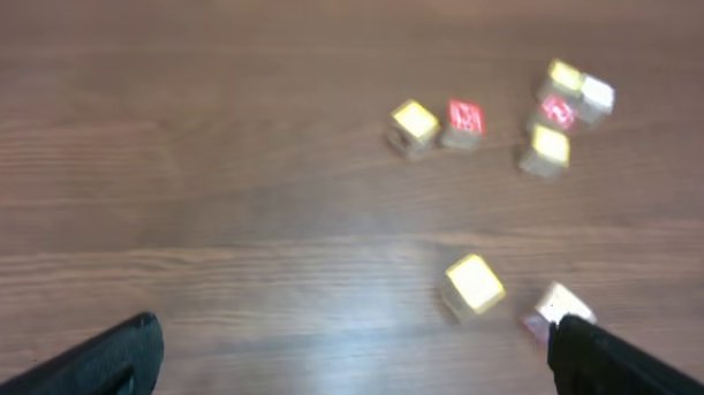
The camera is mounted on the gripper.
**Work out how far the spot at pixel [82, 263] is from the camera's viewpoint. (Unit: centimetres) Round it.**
27

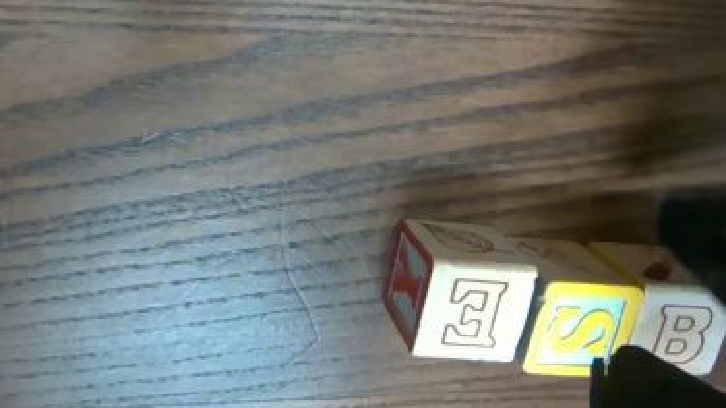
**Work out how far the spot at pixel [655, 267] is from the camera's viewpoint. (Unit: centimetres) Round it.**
20

